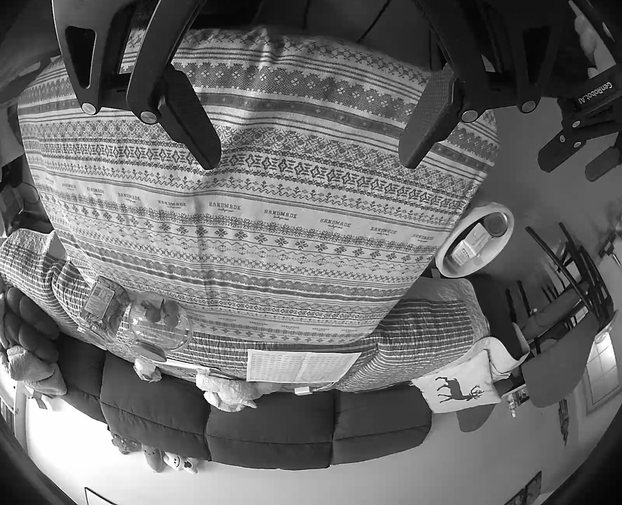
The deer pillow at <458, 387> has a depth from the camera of 71.2 cm.
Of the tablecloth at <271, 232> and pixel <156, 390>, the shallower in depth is the tablecloth at <271, 232>.
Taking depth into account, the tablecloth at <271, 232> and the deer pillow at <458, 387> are 103.6 cm apart.
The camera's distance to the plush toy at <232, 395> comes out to 62.1 cm.
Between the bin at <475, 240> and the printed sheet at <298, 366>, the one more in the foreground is the bin.
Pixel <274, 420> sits 77.4 cm from the camera.
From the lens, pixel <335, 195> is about 27.9 cm away.
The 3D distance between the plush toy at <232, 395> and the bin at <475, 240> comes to 79.5 cm.
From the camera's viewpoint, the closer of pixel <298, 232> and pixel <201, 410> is pixel <298, 232>.
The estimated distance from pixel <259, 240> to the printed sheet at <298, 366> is 43.6 cm.
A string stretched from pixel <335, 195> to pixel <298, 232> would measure 7.6 cm.
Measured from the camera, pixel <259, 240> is 32.8 cm away.
